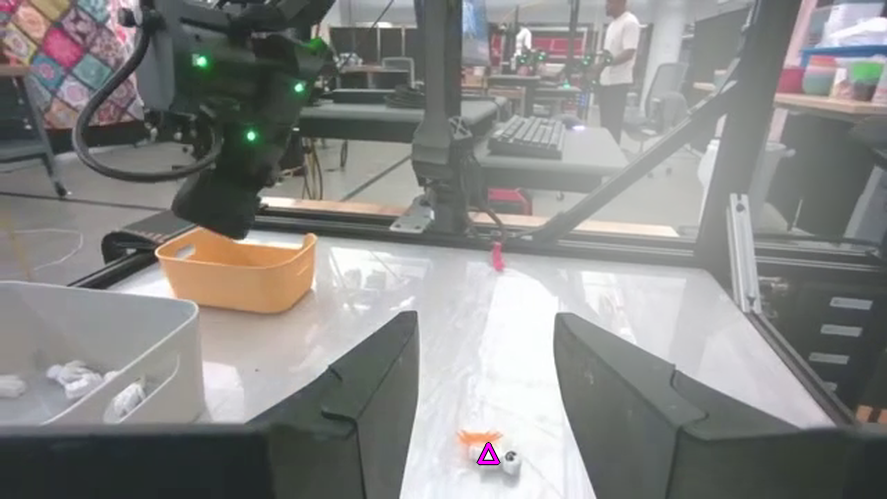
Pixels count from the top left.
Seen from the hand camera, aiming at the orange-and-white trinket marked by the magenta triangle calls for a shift down.
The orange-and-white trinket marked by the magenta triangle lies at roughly 12 inches from the camera.
